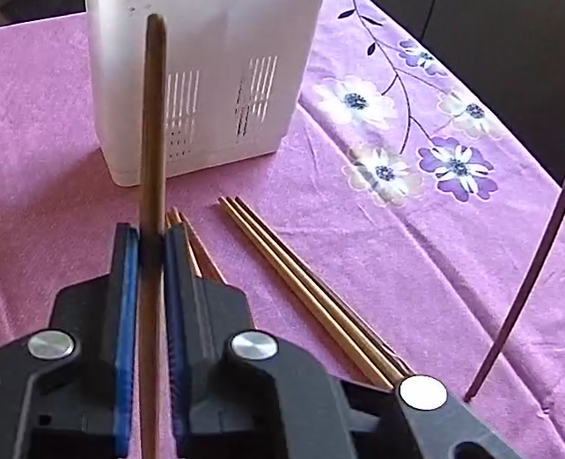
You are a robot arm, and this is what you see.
Relative to the white plastic slotted utensil holder near (205,61), pixel (344,134) is further back by 0.137 m.
Between the light brown wooden chopstick near (152,149) and pixel (357,18), the greater distance from the camera belongs to pixel (357,18).
The 3D distance between the white plastic slotted utensil holder near (205,61) and the light brown wooden chopstick near (152,149) comes to 0.186 m.
Looking through the camera, pixel (114,14) is about 0.243 m away.
The distance from the camera to pixel (378,25) exceeds that to pixel (46,42) by 0.117 m.
Relative to the camera, pixel (118,208) sits at a depth of 0.345 m.
The distance between the lens and pixel (468,29) is 0.942 m.
A string stretched from pixel (357,18) to pixel (344,134) would measure 0.196 m.
